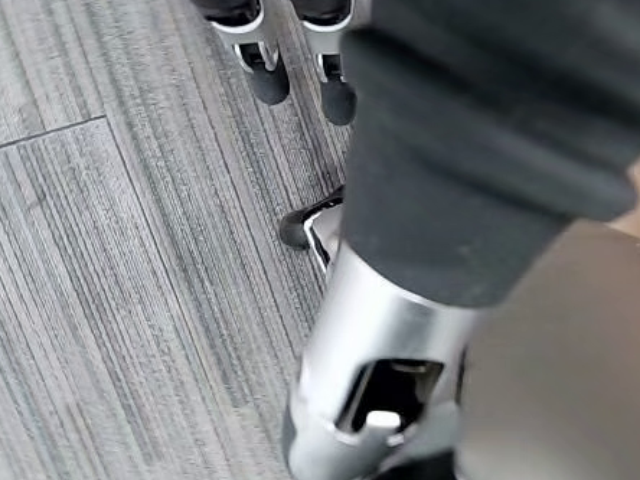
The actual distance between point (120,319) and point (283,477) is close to 304 mm.
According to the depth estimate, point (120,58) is 589 mm from the camera.
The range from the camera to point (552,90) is 53 mm.
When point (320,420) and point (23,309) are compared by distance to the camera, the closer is point (320,420).
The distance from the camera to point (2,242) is 613 mm.
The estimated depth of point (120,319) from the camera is 618 mm.
